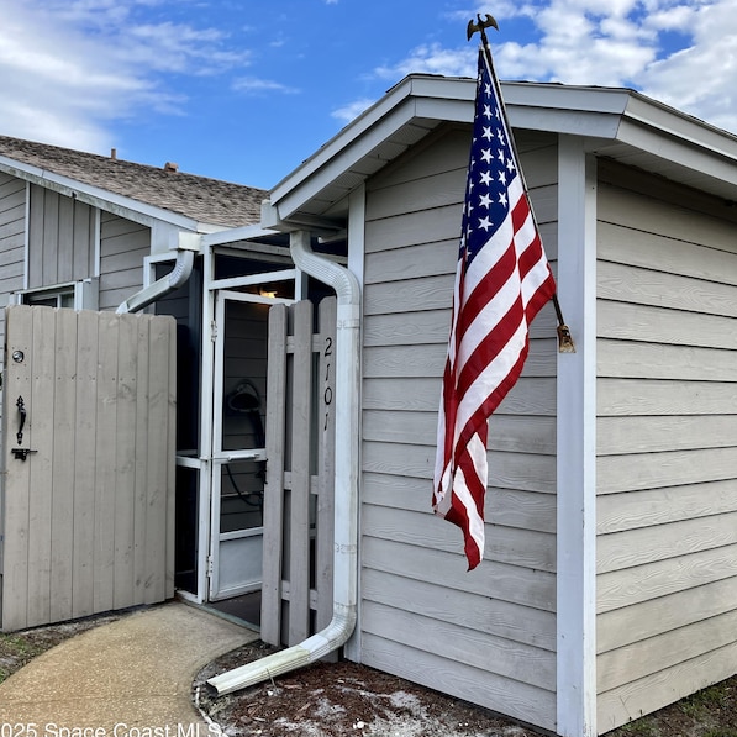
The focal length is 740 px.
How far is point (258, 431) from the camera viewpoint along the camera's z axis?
5.19m

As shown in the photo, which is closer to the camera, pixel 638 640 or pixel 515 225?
pixel 515 225

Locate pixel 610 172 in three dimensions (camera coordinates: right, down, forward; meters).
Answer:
(0.95, -0.77, 2.90)

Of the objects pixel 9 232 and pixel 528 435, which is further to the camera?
pixel 9 232

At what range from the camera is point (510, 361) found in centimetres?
237

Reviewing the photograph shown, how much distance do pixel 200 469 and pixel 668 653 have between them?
2.95m

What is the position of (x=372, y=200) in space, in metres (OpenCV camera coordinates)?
(0.02, -0.82, 3.61)

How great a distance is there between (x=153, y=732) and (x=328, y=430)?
1523mm

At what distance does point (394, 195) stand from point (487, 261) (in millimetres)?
1202

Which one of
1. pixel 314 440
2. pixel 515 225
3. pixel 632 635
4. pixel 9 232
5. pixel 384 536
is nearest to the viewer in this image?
pixel 515 225

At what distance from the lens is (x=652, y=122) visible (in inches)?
105

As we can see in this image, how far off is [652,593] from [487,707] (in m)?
0.83

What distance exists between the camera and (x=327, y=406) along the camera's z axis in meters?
3.71

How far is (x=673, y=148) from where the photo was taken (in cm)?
283

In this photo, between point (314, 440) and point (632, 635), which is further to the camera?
point (314, 440)

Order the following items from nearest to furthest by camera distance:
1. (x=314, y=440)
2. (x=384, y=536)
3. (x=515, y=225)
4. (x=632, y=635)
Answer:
(x=515, y=225)
(x=632, y=635)
(x=384, y=536)
(x=314, y=440)

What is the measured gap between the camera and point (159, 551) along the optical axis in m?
4.66

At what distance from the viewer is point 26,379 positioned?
161 inches

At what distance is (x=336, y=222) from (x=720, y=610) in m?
2.69

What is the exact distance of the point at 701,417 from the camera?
3.36 meters

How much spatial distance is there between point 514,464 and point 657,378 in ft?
2.40

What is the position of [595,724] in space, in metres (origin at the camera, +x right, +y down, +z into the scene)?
(0.85, 1.33, 2.76)

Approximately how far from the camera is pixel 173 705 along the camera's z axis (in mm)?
3117
